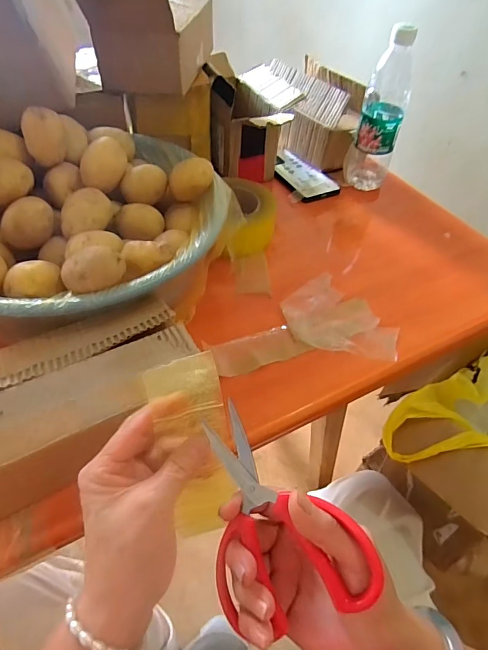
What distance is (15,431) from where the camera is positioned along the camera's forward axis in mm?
306

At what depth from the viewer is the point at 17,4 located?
412 millimetres

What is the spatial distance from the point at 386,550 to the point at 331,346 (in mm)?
282

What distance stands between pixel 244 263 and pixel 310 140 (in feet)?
0.951

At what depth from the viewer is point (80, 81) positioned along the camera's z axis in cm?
55.7

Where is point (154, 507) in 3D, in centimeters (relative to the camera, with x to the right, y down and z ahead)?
(-5.4, 11.0, 24.8)

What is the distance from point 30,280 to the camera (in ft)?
1.168

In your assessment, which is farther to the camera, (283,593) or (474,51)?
(474,51)

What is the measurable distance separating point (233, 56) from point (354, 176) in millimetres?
1343

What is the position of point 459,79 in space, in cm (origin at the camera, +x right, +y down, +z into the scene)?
(53.8, -61.0, 103.6)

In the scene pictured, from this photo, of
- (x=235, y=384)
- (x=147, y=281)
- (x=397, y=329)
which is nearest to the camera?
(x=147, y=281)

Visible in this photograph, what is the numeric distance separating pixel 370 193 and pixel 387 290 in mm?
269

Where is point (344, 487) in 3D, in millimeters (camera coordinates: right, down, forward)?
(145, 234, 593)

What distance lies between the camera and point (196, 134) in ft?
2.012

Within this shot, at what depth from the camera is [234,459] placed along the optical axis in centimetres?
27.3

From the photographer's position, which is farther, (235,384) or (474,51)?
(474,51)

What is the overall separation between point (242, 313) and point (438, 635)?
0.341 meters

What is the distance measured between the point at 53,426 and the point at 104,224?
0.732ft

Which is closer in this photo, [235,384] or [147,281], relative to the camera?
[147,281]

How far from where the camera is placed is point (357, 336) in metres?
0.483

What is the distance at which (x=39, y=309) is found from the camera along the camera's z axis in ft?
1.141

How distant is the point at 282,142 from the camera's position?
0.755 meters

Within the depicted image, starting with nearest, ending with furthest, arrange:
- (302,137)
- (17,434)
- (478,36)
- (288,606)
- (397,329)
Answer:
(288,606) → (17,434) → (397,329) → (302,137) → (478,36)
